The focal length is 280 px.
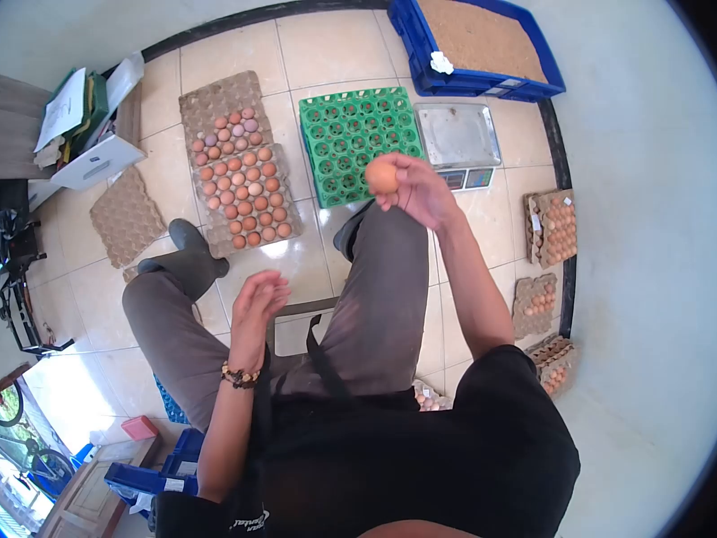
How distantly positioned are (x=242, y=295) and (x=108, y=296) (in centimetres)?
101.0

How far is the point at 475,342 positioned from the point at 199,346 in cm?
45.1

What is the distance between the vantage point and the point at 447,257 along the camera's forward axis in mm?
401

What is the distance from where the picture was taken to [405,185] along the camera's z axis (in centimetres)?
38.9

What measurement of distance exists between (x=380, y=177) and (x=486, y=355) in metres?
0.278

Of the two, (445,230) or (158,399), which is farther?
(158,399)

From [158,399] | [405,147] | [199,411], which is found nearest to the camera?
[199,411]

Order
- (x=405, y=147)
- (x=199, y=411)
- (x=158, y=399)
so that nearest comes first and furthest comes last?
(x=199, y=411)
(x=405, y=147)
(x=158, y=399)

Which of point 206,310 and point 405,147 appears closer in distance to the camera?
point 405,147

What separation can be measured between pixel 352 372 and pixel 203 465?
0.274 m

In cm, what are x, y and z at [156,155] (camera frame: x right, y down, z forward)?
(-72.5, -41.3, 73.9)

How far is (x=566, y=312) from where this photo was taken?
118.1 centimetres

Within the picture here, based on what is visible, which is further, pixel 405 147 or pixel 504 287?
pixel 504 287

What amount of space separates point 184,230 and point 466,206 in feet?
3.347

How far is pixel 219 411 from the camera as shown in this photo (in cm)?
30.7

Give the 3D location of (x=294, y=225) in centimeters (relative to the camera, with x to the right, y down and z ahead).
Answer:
(-19.7, -13.5, 82.7)

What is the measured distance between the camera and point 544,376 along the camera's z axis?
1.004m

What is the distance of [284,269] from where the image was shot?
90.8cm

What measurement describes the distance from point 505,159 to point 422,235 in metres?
0.898

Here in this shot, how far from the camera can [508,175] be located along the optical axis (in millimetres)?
1017

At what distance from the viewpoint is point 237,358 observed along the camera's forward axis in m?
0.320

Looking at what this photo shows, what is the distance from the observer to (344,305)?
0.453 m

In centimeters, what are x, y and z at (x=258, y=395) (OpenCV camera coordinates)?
(-15.2, 20.1, 37.9)
